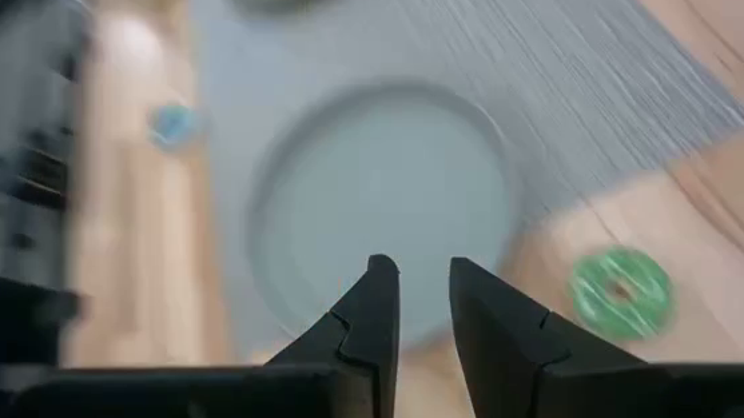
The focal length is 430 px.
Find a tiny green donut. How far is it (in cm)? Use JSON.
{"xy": [619, 281], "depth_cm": 22.5}
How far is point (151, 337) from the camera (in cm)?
34.5
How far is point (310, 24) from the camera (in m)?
0.409
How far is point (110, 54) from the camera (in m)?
0.525
